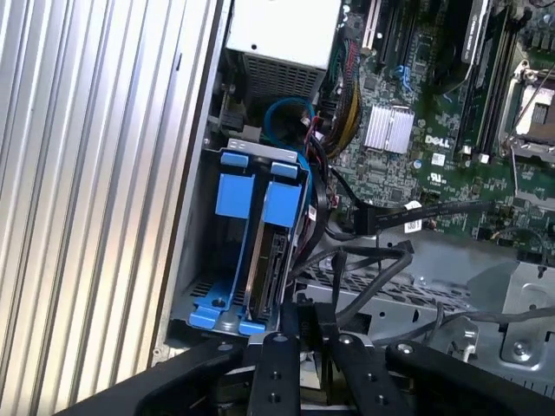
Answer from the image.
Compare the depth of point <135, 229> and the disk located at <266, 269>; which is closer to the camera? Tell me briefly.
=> The disk located at <266, 269>, I think.
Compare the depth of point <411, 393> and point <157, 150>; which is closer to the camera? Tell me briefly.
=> Point <411, 393>, I think.
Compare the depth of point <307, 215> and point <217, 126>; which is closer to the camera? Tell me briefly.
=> Point <217, 126>, I think.
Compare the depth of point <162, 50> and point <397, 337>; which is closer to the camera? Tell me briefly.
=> Point <397, 337>, I think.
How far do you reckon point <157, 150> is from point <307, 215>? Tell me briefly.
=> Best guess: 7.4 inches.
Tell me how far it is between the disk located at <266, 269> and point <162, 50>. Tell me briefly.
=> My estimate is 10.7 inches.
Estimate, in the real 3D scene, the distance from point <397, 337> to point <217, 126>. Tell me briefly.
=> It's about 8.3 inches.
